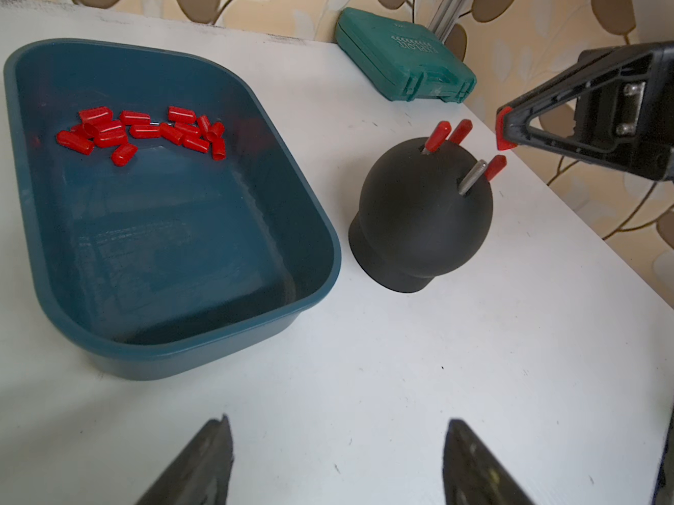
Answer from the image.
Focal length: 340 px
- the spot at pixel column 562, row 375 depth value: 35.1 cm
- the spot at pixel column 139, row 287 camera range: 23.3 cm
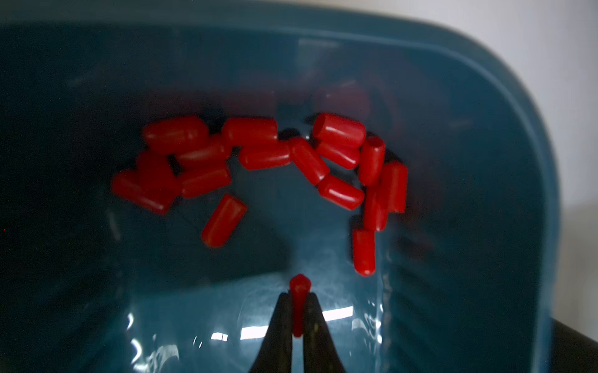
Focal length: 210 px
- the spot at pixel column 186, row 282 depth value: 10.7 cm
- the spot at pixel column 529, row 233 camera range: 6.2 cm
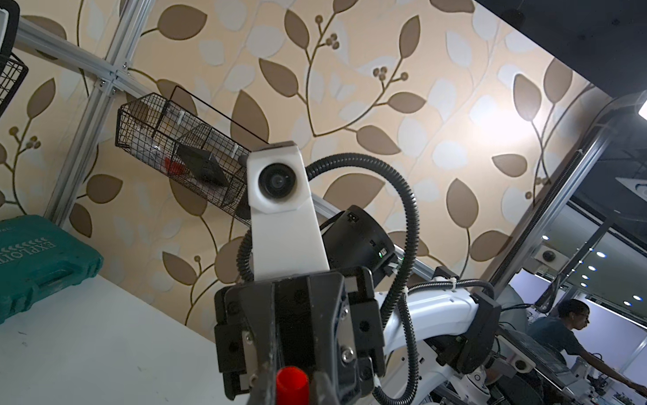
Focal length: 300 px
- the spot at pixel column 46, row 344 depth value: 44.0 cm
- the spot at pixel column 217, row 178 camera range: 60.1 cm
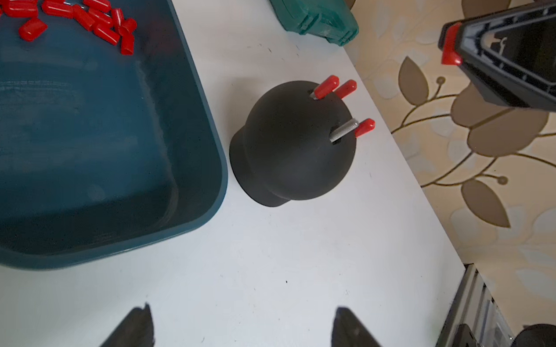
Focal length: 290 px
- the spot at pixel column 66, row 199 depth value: 19.6 cm
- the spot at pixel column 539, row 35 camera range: 22.0 cm
